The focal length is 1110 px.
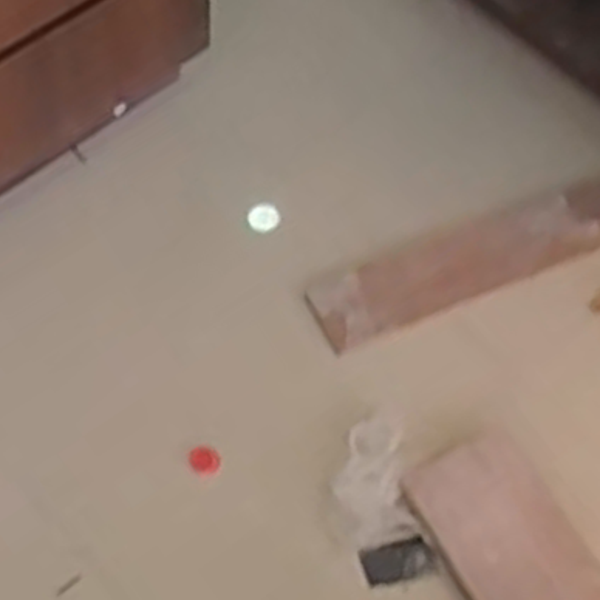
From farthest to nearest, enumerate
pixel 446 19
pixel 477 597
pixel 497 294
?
1. pixel 446 19
2. pixel 497 294
3. pixel 477 597

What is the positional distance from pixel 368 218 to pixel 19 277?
520 millimetres

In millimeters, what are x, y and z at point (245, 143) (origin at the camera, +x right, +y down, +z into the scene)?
(-83, -238, 1698)

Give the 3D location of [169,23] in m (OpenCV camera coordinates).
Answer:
(-0.187, -0.394, 1.610)

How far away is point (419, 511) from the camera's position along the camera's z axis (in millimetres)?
1416

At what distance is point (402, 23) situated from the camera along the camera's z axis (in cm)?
189.6

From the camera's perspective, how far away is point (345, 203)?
1.690 meters

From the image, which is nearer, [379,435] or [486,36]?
[379,435]

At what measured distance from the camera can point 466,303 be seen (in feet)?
5.279

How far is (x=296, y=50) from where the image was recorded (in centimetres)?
178.7

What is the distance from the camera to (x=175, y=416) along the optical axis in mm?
1468

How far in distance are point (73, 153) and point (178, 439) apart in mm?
496

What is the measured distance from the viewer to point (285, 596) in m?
1.358

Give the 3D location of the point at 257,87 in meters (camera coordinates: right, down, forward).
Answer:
(-0.066, -0.329, 1.739)

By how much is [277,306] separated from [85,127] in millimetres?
398

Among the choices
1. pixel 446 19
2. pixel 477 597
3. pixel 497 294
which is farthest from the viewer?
pixel 446 19

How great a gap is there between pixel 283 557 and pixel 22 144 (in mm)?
666

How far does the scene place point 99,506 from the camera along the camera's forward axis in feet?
4.612

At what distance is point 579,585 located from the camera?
1.362m

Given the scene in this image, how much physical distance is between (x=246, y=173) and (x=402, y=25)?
43.2 cm

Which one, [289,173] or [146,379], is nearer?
[146,379]

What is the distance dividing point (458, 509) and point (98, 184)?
71.0 centimetres

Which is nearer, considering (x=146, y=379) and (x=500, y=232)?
(x=146, y=379)
